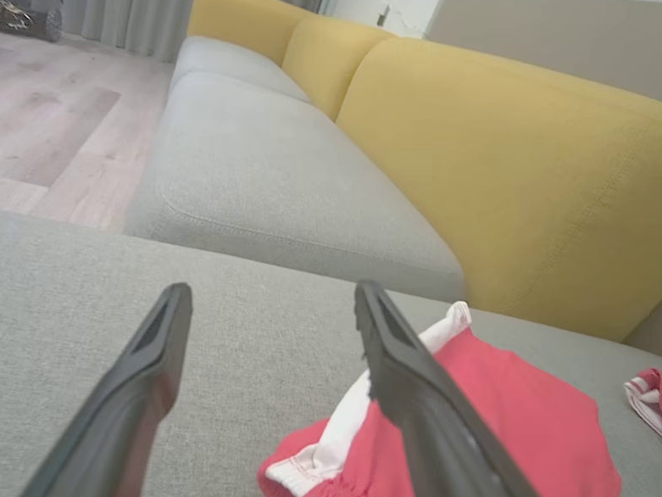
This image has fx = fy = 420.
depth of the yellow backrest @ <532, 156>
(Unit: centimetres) 75.2 cm from the camera.
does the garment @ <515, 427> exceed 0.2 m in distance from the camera Yes.
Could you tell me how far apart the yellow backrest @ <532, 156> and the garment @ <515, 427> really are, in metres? About 0.556 m apart.
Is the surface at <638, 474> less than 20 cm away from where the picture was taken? No.
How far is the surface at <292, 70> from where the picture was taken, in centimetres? The camera is 235.3 cm from the surface at <292, 70>.
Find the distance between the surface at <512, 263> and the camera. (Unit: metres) 0.745 m, roughly.
